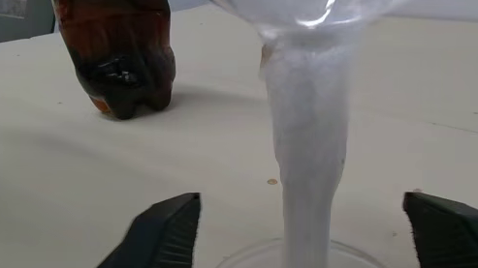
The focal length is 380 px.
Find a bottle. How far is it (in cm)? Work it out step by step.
Position in the image: (111, 8)
Edge pixels: (61, 34), (168, 7)
Span in the image = √((168 − 61)² + (34 − 7)²) = 110 px
Real span ≈ 7.4 cm
Depth = focal length × real span / span in the image = 380 × 7.4 / 110 = 25.6 cm
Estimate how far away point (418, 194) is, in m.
0.094
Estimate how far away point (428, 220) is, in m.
0.088
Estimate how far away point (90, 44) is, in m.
0.254
